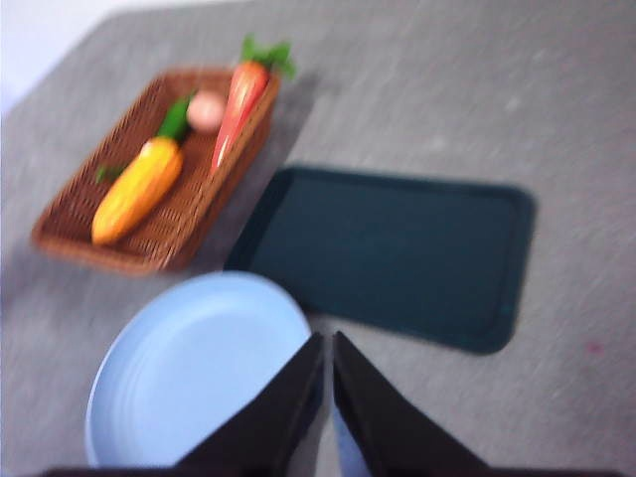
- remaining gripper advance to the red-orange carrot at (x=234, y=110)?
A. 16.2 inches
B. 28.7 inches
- A
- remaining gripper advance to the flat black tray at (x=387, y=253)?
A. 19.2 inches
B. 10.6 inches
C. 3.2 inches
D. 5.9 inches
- B
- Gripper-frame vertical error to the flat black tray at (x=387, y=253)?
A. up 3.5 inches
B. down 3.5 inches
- B
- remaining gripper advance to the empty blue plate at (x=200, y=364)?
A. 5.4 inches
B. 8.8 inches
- B
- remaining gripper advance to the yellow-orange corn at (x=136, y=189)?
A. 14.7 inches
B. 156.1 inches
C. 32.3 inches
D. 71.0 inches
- A
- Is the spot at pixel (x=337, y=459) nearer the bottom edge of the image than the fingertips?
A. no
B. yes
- B
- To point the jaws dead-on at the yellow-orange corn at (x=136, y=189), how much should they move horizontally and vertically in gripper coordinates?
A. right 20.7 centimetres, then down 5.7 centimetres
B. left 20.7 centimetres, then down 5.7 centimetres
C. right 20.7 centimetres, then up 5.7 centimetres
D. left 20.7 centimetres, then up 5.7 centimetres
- B
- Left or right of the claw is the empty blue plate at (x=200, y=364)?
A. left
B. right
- A
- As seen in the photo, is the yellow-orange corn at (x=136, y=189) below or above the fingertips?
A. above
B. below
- A
